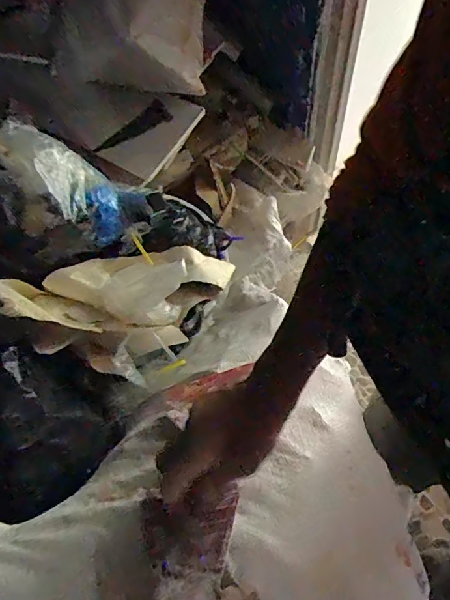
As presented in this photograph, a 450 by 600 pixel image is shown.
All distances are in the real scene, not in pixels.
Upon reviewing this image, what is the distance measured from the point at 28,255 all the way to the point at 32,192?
0.315 feet

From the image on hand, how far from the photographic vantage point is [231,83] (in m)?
1.224

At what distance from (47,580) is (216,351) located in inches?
12.85

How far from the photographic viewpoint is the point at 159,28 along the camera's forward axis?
973 mm

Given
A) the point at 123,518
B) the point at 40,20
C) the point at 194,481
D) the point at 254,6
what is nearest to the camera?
the point at 194,481

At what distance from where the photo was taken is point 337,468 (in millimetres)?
502

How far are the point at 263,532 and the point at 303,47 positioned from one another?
4.119ft

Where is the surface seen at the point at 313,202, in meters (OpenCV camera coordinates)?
(0.282, -0.309, 1.462)

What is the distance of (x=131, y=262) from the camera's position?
782 mm

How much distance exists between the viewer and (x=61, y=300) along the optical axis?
746 millimetres

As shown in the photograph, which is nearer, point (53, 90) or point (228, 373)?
point (228, 373)

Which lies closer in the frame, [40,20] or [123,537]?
[123,537]

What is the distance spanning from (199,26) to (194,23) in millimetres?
20

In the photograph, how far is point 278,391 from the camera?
1.403 feet

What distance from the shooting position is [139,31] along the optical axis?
0.944 metres

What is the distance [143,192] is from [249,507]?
58.3 cm

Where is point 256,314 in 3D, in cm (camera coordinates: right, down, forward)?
(4.7, 2.2, 68.8)

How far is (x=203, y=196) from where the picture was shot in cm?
119.5

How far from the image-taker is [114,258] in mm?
794

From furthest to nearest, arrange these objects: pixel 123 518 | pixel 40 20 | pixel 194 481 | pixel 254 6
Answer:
pixel 254 6, pixel 40 20, pixel 123 518, pixel 194 481

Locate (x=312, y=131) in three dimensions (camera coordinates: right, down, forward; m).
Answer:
(0.243, -0.464, 1.282)

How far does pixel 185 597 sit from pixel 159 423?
19.7cm

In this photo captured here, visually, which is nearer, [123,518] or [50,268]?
[123,518]
